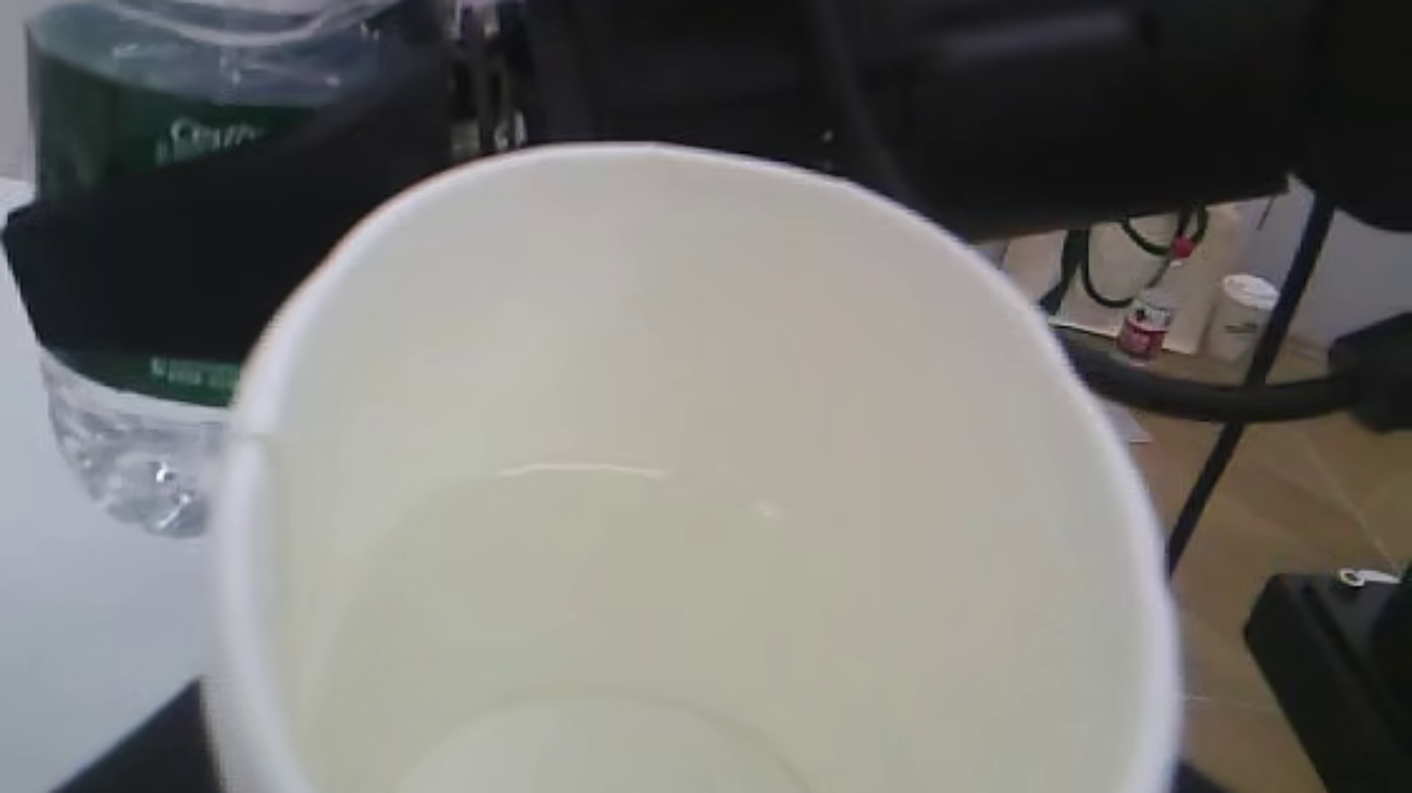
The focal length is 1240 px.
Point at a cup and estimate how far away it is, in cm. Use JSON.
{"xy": [1246, 301], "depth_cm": 202.0}
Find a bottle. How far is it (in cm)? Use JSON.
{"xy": [1150, 314], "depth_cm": 203.0}
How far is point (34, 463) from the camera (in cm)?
35.2
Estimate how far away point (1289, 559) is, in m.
1.64
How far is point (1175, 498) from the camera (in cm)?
170.5
